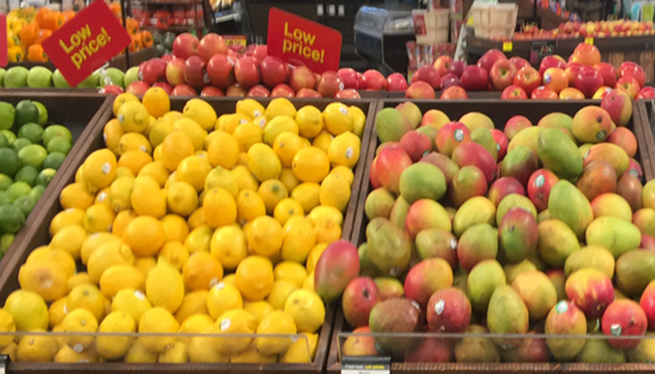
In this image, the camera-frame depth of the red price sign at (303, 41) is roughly 2.4 meters.
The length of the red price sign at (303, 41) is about 0.2 meters.
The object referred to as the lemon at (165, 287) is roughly 0.1 meters long.
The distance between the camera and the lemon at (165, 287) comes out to 1.5 meters.
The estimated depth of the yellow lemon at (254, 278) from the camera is 1.5 meters.
